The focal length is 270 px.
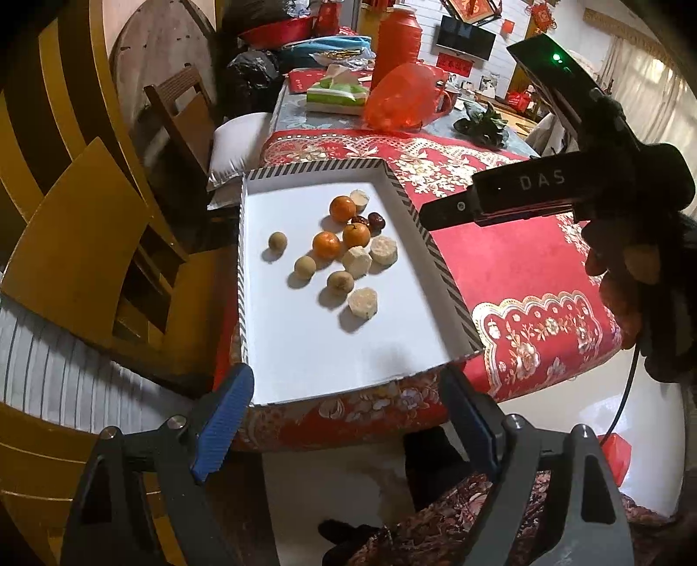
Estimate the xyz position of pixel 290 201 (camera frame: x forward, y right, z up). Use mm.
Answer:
(370, -81, 134)

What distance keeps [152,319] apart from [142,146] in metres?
0.547

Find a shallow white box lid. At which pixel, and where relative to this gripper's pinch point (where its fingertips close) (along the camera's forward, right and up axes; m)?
[304,348], offset (0.129, -0.041, -0.020)

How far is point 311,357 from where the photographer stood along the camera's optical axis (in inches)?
10.02

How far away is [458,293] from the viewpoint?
26.9 cm

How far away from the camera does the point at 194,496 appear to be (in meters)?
0.044

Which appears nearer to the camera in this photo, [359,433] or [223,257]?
[359,433]

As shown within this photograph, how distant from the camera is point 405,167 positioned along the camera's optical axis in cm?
45.2

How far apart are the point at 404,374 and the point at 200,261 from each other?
646mm

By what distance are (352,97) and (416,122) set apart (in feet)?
0.576

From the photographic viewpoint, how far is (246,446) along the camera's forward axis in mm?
235

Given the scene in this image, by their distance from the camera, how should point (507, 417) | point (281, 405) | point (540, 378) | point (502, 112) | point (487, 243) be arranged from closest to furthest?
point (507, 417) → point (281, 405) → point (540, 378) → point (487, 243) → point (502, 112)

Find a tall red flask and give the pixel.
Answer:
(399,39)

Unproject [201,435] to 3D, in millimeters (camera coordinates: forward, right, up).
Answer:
(65, -45, -44)

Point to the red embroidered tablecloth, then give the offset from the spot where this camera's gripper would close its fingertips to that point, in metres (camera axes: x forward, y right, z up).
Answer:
(522,270), offset (0.213, 0.270, 0.069)

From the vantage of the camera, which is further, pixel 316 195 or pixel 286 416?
pixel 316 195

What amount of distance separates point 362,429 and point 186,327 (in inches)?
20.25

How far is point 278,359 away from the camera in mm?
250

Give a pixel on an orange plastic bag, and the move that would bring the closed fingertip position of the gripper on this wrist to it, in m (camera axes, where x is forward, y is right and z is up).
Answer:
(404, 98), offset (0.337, 0.130, 0.466)

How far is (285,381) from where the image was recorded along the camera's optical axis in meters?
0.240

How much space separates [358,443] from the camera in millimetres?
261
